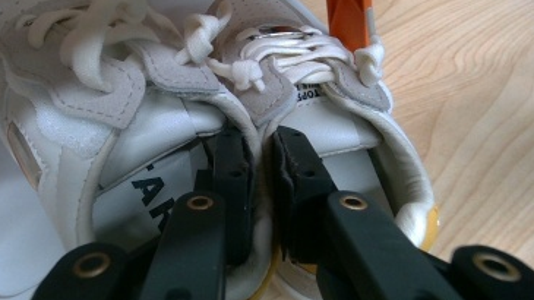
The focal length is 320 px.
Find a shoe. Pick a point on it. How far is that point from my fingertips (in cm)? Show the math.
Where the fingertips would meet: pixel (253, 156), depth: about 11.4 cm
Shoe: pixel (108, 114), depth: about 8.4 cm
Forward = object depth - fingertip depth = 8.4 - 11.4 = -3.0 cm
Right of the fingertips: about -4.1 cm
Down from the fingertips: about -1.3 cm
Straight-line distance = sqrt(forward^2 + right^2 + down^2) = sqrt((-3.0)^2 + (-4.1)^2 + (-1.3)^2) = 5.2 cm
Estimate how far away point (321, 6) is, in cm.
25.7
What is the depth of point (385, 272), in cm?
5.1
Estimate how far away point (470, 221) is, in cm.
17.1
